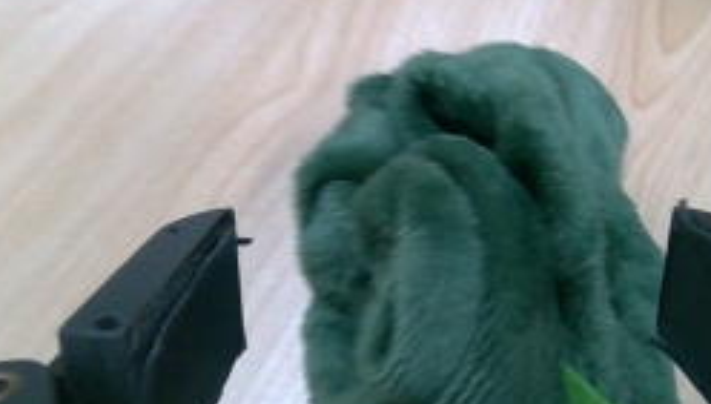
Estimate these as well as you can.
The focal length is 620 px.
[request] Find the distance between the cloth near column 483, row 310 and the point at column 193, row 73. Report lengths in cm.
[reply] That's roughly 17.0 cm.
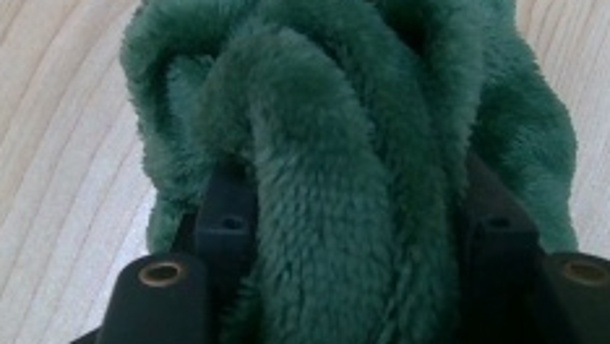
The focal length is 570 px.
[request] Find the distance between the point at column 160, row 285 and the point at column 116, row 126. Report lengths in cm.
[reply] That's roughly 10.3 cm.
